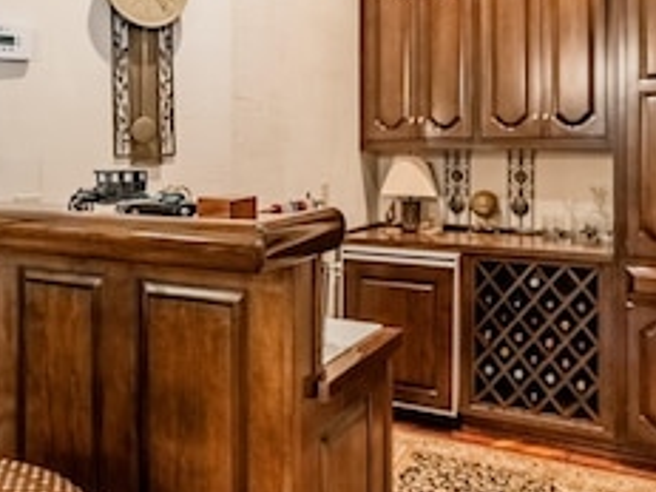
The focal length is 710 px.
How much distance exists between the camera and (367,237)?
3.76m

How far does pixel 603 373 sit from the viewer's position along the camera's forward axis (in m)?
3.23

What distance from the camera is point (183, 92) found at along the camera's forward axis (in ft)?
8.75

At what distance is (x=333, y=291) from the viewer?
3735mm

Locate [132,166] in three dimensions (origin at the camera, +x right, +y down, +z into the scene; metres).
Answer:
(-0.72, -0.31, 2.58)

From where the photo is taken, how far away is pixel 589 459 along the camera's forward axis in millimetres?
3292

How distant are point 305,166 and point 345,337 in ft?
6.45

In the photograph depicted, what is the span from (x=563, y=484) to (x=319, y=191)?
1.70m

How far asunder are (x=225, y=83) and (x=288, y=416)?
1.88 m

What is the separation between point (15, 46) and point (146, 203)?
1151 mm

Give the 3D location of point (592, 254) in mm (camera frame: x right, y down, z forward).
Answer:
(1186, 16, 3226)

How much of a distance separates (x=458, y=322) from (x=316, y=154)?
108 centimetres

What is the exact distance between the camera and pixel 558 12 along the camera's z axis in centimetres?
339

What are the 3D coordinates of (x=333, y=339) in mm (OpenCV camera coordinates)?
(11, 190, 1559)

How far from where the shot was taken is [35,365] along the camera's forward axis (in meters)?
1.46

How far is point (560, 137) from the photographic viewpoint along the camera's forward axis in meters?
3.48

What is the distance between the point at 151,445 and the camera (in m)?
1.34
